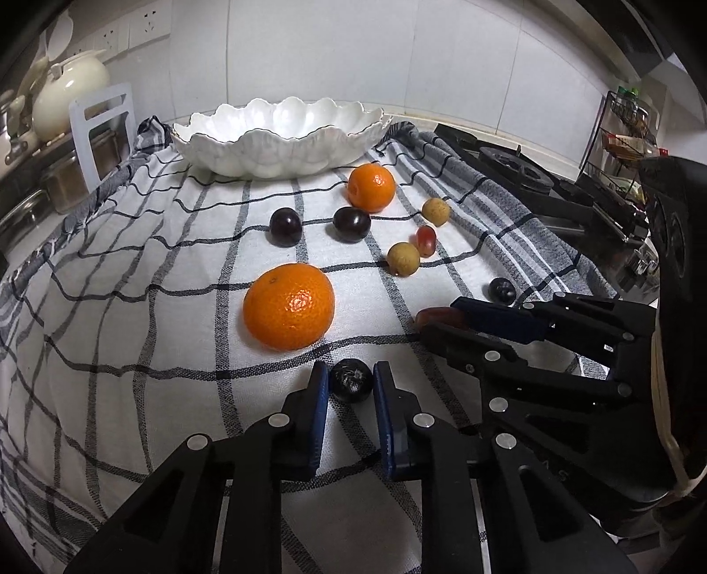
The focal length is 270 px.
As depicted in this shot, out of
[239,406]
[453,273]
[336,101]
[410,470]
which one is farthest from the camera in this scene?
[336,101]

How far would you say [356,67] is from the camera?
14.20 inches

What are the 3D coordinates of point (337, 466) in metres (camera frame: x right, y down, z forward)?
(-0.005, 0.073, 0.103)

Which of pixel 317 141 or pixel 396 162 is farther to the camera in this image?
pixel 396 162

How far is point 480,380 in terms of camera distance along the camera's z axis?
3.84 inches

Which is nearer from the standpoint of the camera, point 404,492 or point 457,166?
point 404,492

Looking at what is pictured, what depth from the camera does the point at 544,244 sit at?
0.21 meters

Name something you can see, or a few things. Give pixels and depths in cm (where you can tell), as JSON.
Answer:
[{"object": "red grape", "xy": [426, 240], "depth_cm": 20.0}, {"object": "small dark berry", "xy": [351, 379], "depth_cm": 11.9}, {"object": "spice rack", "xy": [626, 133]}, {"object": "checked cloth", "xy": [133, 309], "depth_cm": 14.2}, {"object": "empty white scalloped bowl", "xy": [278, 137], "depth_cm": 19.8}]

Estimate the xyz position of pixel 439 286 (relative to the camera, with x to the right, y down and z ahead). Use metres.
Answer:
(0.063, -0.010, 0.184)

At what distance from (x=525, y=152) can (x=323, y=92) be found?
0.53 metres

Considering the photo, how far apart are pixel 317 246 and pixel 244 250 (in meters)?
0.06

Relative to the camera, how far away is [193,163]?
0.788ft

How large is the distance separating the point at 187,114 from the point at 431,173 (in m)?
0.45

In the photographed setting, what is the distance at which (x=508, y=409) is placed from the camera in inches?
2.98

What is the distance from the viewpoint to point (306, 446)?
68mm

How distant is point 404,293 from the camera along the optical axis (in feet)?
0.58

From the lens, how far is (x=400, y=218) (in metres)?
0.24

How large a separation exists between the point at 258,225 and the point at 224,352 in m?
0.12
